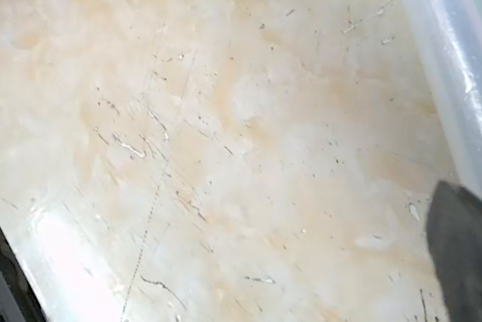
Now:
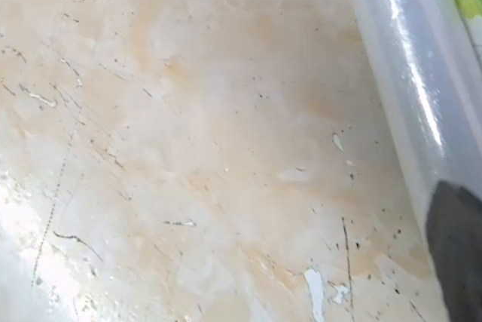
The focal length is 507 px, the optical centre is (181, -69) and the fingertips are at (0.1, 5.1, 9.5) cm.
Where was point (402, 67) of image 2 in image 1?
[477, 140]
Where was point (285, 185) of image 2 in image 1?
[362, 251]
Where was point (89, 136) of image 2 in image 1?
[174, 188]
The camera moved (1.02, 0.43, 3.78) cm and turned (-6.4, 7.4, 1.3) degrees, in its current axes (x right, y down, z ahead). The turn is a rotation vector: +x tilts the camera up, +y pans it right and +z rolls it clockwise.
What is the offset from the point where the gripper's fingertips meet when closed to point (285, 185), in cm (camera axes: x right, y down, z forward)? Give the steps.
Same point in image 1: (362, 251)
Lens distortion: small, but non-square pixels can throw off triangulation
Depth ≈ 26.6 cm
Right of the camera ≈ 5.5 cm
Down from the camera ≈ 12.4 cm
From the fingertips = (right, down, depth) - fingertips = (5.5, 12.4, 26.6) - (0.1, 5.1, 9.5) = (5.4, 7.3, 17.1) cm
Is that point where the fingertips would close? no
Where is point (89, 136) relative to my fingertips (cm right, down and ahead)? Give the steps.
Same point in image 1: (174, 188)
Lens distortion: small
Without the rotation = (174, 188) rotated by (6.4, -7.4, -1.3) degrees = (115, 123)
Parallax in x = 115 - 89 = 26 px
Pixels from centre = 115 - 181 = -66 px
Depth = (focal length * move right - pixels from centre * move ahead) / parallax = (507 * 1.02 - (-66) * 3.78) / 26 = (517.14 - (-249.48)) / 26 = 766.62 / 26 = 29.5 cm
Right of the camera ≈ -5.4 cm
Down from the camera ≈ 11.2 cm
From the fingertips = (right, down, depth) - fingertips = (-5.4, 11.2, 29.5) - (0.1, 5.1, 9.5) = (-5.5, 6.1, 20.0) cm
Is that point where the fingertips would close? no
